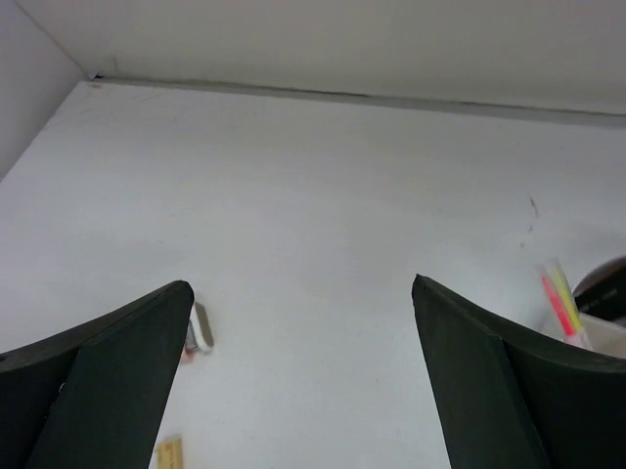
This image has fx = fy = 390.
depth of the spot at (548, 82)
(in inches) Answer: approx. 17.7in
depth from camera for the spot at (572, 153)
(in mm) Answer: approx. 433mm
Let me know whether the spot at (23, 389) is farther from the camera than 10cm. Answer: no
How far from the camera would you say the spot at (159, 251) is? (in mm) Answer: approx. 518mm
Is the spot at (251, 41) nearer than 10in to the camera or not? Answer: no
